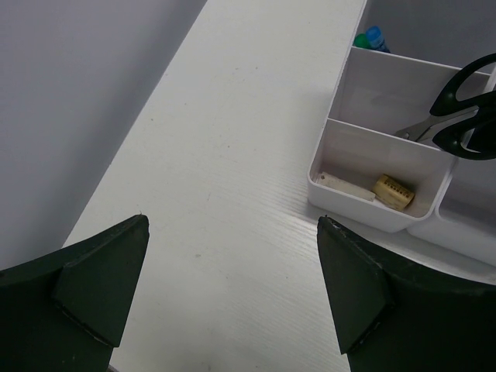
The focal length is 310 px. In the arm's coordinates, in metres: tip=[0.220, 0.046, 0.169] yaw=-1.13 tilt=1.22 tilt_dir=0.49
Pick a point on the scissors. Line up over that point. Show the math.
Scissors: pixel (457, 108)
Spot straight below the gripper: (263, 259)
Gap right in the picture ≈ 0.143 m
Gap up in the picture ≈ 0.084 m
Picture right, in the arm's axes = (cos(yaw), sin(yaw)) = (cos(-1.13), sin(-1.13)) = (0.427, -0.904)
Picture up, in the arm's axes = (-sin(yaw), cos(yaw)) = (0.904, 0.427)
Move = gap right × picture right + gap up × picture up = 0.143 × (0.427, -0.904) + 0.084 × (0.904, 0.427) = (0.137, -0.093) m
Target = tip + move = (0.220, 0.046) + (0.137, -0.093) = (0.357, -0.047) m
Length of the move = √(0.137² + (-0.093)²) = 0.166 m
Lined up to begin with (within 0.02 m)? 0.166 ≥ 0.02, so no
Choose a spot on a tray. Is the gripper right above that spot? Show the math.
Tray: pixel (356, 211)
Spot straight below the gripper: (263, 259)
Gap right in the picture ≈ 0.086 m
Gap up in the picture ≈ 0.035 m
Picture right, in the arm's axes = (cos(yaw), sin(yaw)) = (cos(-1.13), sin(-1.13)) = (0.427, -0.904)
Picture up, in the arm's axes = (-sin(yaw), cos(yaw)) = (0.904, 0.427)
Move = gap right × picture right + gap up × picture up = 0.086 × (0.427, -0.904) + 0.035 × (0.904, 0.427) = (0.068, -0.063) m
Target = tip + move = (0.220, 0.046) + (0.068, -0.063) = (0.288, -0.017) m
Length of the move = √(0.068² + (-0.063)²) = 0.093 m
Lined up (within 0.02 m)? 0.093 ≥ 0.02, so no
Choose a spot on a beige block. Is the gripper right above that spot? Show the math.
Beige block: pixel (393, 191)
Spot straight below the gripper: (263, 259)
Gap right in the picture ≈ 0.122 m
Gap up in the picture ≈ 0.054 m
Picture right, in the arm's axes = (cos(yaw), sin(yaw)) = (cos(-1.13), sin(-1.13)) = (0.427, -0.904)
Picture up, in the arm's axes = (-sin(yaw), cos(yaw)) = (0.904, 0.427)
Move = gap right × picture right + gap up × picture up = 0.122 × (0.427, -0.904) + 0.054 × (0.904, 0.427) = (0.101, -0.087) m
Target = tip + move = (0.220, 0.046) + (0.101, -0.087) = (0.321, -0.041) m
Length of the move = √(0.101² + (-0.087)²) = 0.133 m
Lined up (within 0.02 m)? 0.133 ≥ 0.02, so no
